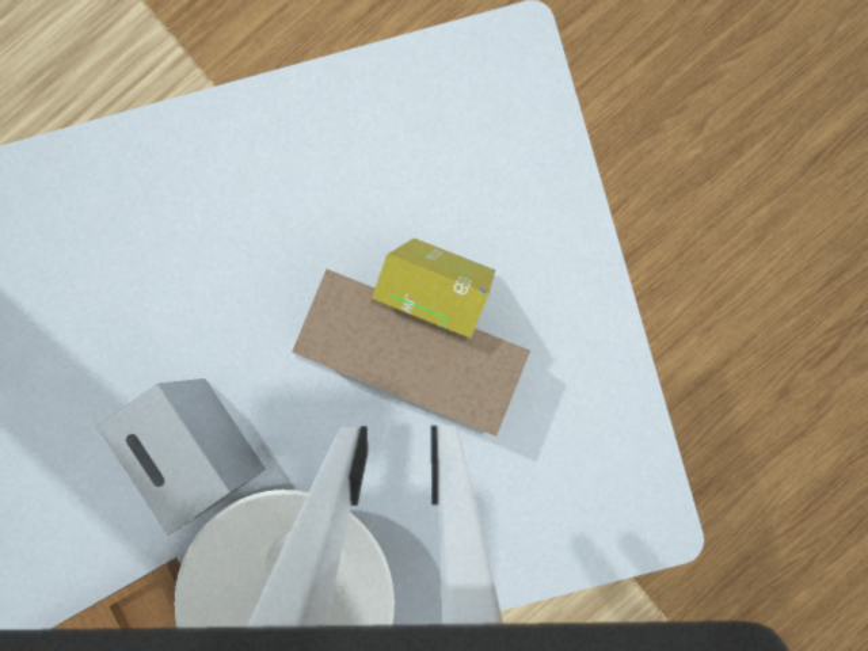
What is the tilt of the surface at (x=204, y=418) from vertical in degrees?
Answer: 0 deg.
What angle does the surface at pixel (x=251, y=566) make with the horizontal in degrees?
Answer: 53 deg.
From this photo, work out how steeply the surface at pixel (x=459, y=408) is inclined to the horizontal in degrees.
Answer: 0 deg.
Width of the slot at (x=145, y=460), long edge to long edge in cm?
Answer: 0.7 cm.
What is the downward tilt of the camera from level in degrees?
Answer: 87 deg.
